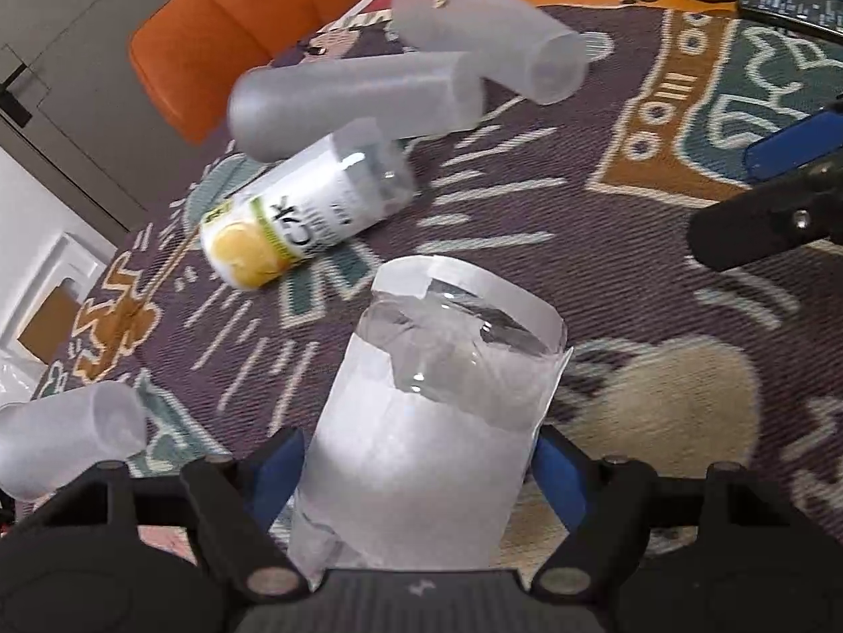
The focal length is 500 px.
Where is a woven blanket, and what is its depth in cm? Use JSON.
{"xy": [807, 367], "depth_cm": 16.1}
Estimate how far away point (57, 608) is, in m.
0.043
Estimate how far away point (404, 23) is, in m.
0.341
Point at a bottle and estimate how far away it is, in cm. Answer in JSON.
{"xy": [352, 179], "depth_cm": 26.4}
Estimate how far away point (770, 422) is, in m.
0.159
